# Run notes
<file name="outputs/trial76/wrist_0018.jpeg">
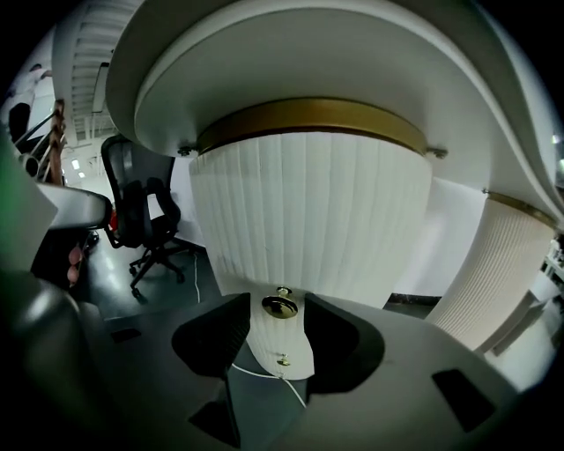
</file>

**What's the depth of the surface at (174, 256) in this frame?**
1090 mm

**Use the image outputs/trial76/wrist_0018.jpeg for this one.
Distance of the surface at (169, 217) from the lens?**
770 mm

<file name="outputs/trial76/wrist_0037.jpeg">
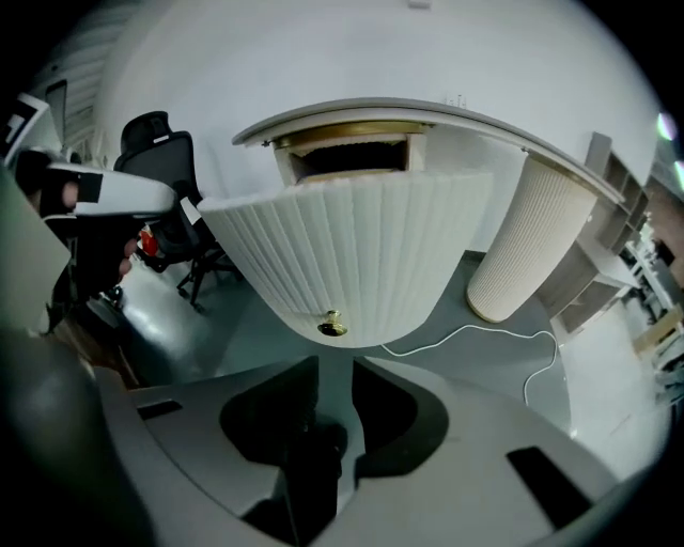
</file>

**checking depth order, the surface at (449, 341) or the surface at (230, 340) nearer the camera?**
the surface at (449, 341)

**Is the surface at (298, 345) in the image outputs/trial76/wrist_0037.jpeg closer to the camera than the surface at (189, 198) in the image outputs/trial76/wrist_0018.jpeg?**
yes

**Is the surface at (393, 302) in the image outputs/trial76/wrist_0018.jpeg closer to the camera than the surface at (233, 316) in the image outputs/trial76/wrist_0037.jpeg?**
yes

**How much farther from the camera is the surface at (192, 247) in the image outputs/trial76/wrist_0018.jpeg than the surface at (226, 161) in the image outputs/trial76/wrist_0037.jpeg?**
418 mm

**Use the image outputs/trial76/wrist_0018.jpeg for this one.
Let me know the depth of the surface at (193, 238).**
1116 mm

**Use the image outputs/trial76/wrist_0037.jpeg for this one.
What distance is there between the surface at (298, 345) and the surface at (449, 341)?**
706 mm

